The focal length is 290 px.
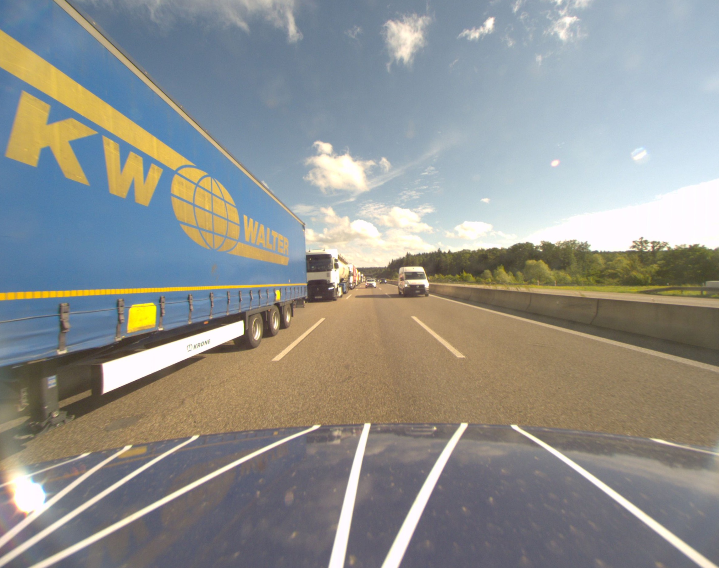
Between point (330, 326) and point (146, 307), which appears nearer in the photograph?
point (146, 307)

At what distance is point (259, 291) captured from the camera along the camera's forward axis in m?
6.91

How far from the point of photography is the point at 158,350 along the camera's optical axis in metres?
4.35

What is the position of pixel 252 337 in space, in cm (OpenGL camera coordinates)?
(-250, -126, -679)

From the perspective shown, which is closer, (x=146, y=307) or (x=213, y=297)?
(x=146, y=307)

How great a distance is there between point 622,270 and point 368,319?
3148 inches

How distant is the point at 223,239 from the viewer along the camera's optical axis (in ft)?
17.5

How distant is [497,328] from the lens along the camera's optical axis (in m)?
8.70

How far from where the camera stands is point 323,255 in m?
20.4

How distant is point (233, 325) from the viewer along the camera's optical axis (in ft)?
20.0

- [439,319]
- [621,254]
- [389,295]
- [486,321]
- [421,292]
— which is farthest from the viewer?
[621,254]

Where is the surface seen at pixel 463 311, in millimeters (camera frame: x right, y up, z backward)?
(4714, -1274, -12900)

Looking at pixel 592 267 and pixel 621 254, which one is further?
pixel 592 267

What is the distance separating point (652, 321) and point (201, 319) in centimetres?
962

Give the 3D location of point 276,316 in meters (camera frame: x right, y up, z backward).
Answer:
(-2.40, -0.94, -8.42)

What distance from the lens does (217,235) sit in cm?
506

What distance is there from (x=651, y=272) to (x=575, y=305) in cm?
6339

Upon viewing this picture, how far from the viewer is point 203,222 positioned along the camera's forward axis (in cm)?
472

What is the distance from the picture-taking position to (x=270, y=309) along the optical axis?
7606mm

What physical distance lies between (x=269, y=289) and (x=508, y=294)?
11.3 m

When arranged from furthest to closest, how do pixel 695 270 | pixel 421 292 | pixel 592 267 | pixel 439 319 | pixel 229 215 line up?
pixel 592 267 > pixel 695 270 > pixel 421 292 > pixel 439 319 > pixel 229 215

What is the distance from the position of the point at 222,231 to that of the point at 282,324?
429cm

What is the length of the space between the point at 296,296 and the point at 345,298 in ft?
46.0
